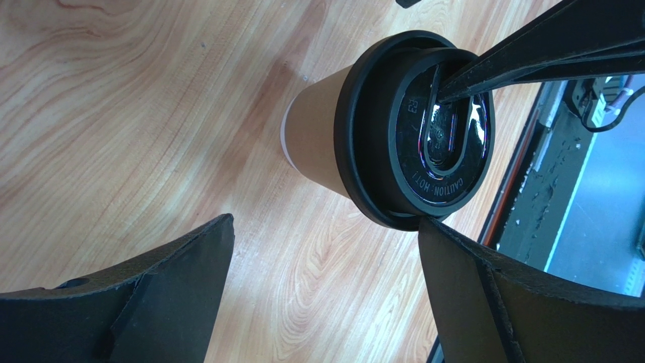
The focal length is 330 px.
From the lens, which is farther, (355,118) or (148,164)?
(148,164)

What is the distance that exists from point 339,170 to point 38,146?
138mm

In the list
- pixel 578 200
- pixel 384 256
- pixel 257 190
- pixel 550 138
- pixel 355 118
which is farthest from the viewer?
pixel 578 200

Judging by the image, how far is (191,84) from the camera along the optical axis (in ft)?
0.586

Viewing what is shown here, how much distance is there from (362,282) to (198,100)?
18.0 centimetres

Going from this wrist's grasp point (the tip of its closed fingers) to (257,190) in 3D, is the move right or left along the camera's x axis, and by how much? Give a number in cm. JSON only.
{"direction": "left", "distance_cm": 4.3}

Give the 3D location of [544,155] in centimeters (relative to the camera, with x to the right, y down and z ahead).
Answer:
(26.6, -3.6, 39.6)

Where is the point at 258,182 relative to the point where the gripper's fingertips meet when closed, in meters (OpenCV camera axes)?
(-0.042, -0.020, 0.057)

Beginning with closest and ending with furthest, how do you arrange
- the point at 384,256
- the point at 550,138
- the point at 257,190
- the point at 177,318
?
the point at 177,318
the point at 257,190
the point at 384,256
the point at 550,138

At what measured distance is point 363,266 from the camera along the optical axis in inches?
10.34

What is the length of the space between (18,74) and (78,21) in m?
0.034

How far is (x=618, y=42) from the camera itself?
8.0 cm

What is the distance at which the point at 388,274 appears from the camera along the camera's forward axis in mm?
280

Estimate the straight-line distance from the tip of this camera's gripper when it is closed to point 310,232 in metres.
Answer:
0.084

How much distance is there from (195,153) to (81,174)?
5.4 cm

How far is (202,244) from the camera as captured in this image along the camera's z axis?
0.111 m

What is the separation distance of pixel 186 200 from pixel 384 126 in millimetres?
123

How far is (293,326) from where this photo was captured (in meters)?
0.234

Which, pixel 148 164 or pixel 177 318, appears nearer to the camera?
pixel 177 318

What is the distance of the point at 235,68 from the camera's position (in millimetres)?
190

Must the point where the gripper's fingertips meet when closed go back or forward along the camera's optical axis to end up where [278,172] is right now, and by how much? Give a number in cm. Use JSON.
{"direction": "forward", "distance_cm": 6.3}

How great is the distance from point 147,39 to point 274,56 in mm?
70

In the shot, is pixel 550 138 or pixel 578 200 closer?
pixel 550 138

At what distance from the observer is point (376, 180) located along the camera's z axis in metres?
0.130

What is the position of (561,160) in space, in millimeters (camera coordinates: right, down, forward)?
(301, -31, 416)

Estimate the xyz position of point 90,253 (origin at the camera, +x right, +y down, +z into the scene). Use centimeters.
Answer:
(-11.9, 3.5, 16.3)

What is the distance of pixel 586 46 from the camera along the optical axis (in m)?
0.084
